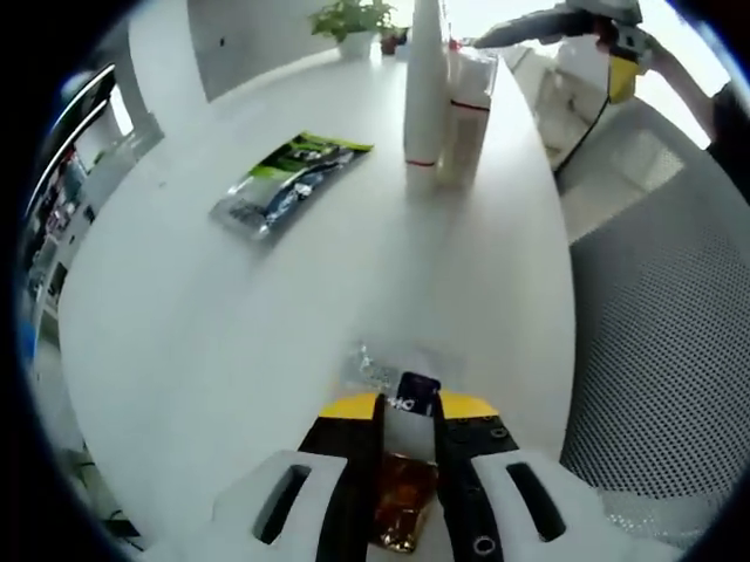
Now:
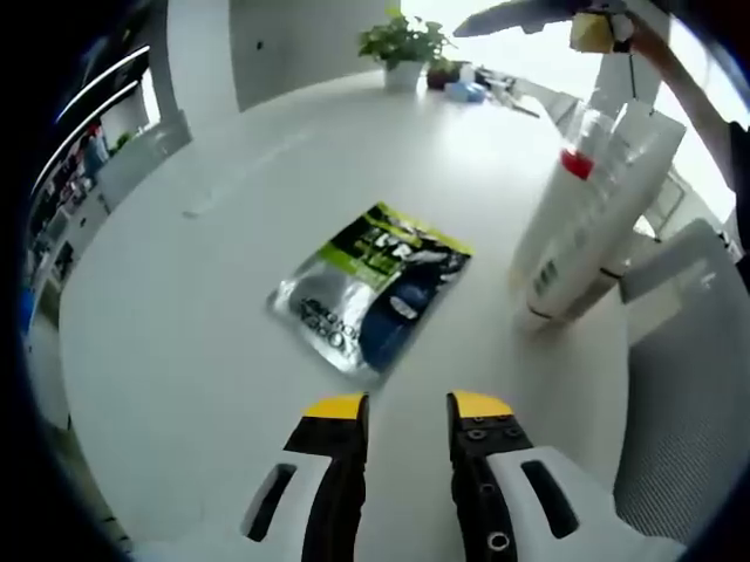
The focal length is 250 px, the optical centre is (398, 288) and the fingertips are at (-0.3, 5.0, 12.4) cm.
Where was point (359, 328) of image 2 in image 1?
[268, 208]
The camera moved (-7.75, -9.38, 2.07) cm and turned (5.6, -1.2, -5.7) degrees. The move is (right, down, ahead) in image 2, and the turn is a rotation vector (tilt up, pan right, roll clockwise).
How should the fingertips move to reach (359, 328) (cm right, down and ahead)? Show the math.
Same point in image 1: (268, 208)
Lens distortion: too large to triangulate
Depth ≈ 18.0 cm
Right of the camera = (x - centre x) · depth / focal length = (359 - 398) · 18.0 / 250 = -2.8 cm
Down from the camera = (y - centre y) · depth / focal length = (328 - 288) · 18.0 / 250 = 2.9 cm
Offset = (right, down, depth) - fingertips = (-2.8, 2.9, 18.0) - (-0.3, 5.0, 12.4) = (-2.5, -2.1, 5.6) cm
If I closed now, would that point be between the fingertips? no
